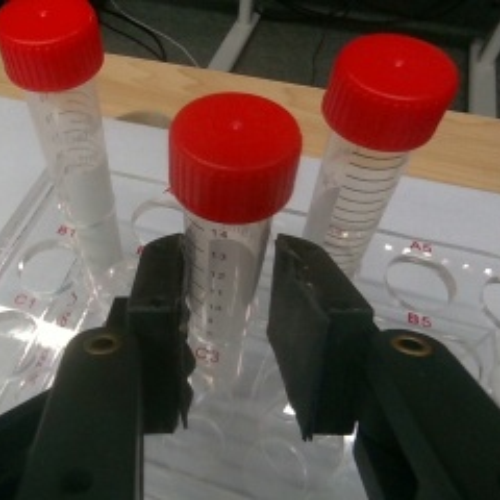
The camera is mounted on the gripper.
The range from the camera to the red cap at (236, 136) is 7 centimetres.
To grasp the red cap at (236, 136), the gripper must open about 2 centimetres.
